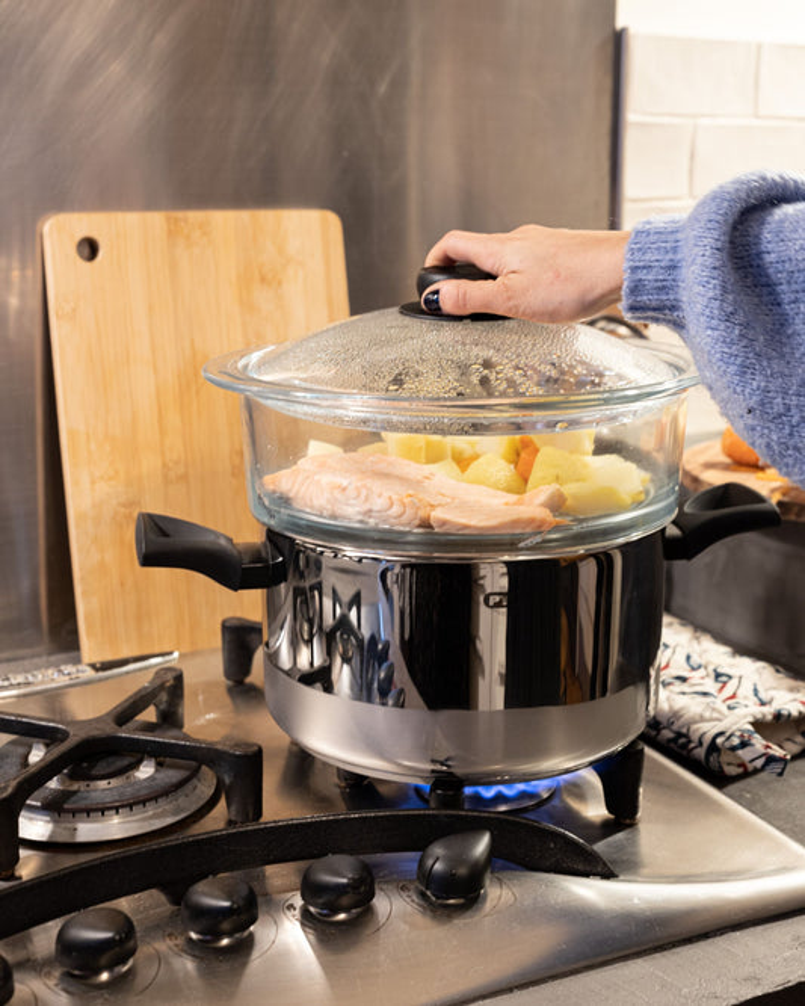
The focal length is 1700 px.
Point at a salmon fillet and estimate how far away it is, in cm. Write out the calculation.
Position in the image: (408, 496)
Opposite edges: (266, 478), (553, 514)
Apparent size = sqrt((553 - 266)**2 + (514 - 478)**2) = 289 px
Actual size ~ 16.8 cm
Distance = focal length * actual size / apparent size = 1700 * 16.8 / 289 = 98.8 cm
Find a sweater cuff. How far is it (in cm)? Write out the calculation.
Position in the image: (654, 272)
Opposite edges: (653, 322), (657, 218)
Apparent size = sqrt((657 - 653)**2 + (322 - 218)**2) = 104 px
Actual size ~ 5.9 cm
Distance = focal length * actual size / apparent size = 1700 * 5.9 / 104 = 96.4 cm
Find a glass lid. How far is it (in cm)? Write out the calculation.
Position in the image: (453, 367)
Opposite edges: (204, 372), (689, 367)
Apparent size = sqrt((689 - 204)**2 + (372 - 367)**2) = 485 px
Actual size ~ 28.8 cm
Distance = focal length * actual size / apparent size = 1700 * 28.8 / 485 = 100.9 cm
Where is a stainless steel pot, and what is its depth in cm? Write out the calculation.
Position in the image: (468, 583)
Opposite edges: (142, 538), (777, 515)
Apparent size = sqrt((777 - 142)**2 + (538 - 515)**2) = 635 px
Actual size ~ 37.4 cm
Distance = focal length * actual size / apparent size = 1700 * 37.4 / 635 = 100.1 cm
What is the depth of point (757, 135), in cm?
160.6
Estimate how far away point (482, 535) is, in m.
0.97
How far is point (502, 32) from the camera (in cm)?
147.1
